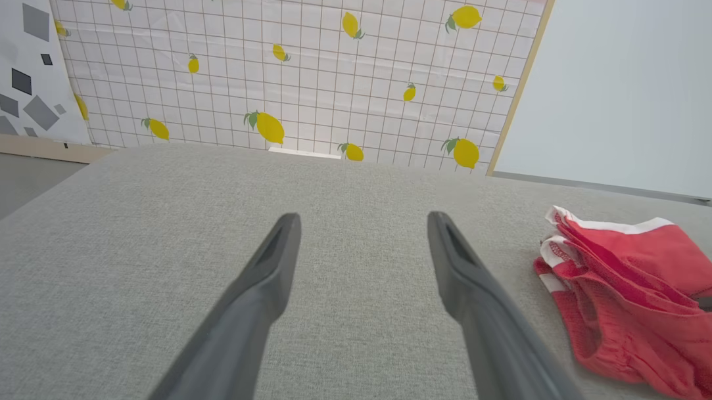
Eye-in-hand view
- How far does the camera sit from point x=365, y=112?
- Somewhere near 90.0 cm.
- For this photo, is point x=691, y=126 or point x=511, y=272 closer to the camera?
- The closer one is point x=511, y=272.
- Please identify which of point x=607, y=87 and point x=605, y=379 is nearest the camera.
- Closer: point x=605, y=379
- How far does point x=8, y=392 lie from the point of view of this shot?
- Close to 15.9 cm.
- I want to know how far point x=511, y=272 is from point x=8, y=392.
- 34.8 cm or so.
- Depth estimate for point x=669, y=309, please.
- Around 19.8 cm.
